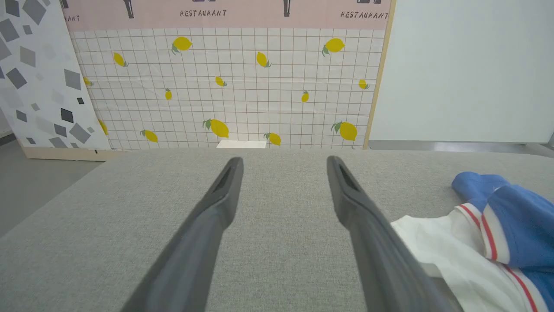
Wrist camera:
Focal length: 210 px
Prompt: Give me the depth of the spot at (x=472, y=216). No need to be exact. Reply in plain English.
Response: From the viewpoint of this photo, the spot at (x=472, y=216) is 25 cm away.

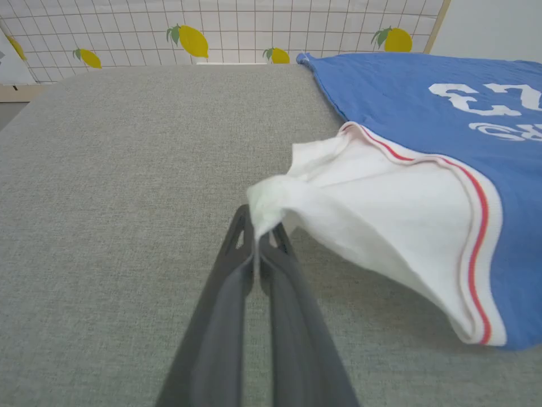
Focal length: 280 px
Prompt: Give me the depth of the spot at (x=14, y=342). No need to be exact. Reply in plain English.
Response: From the viewpoint of this photo, the spot at (x=14, y=342) is 14 cm away.

